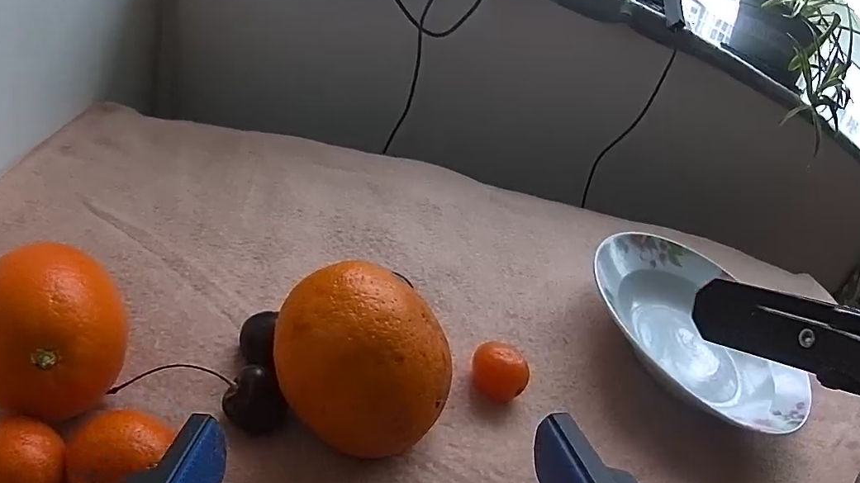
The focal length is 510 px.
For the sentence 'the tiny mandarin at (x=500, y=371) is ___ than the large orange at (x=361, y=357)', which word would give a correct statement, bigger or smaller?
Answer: smaller
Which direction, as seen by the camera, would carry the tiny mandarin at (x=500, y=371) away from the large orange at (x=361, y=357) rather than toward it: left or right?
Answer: right
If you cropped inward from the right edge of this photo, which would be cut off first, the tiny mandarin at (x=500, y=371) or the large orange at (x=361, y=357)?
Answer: the tiny mandarin
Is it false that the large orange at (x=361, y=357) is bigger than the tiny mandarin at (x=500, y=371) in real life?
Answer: no
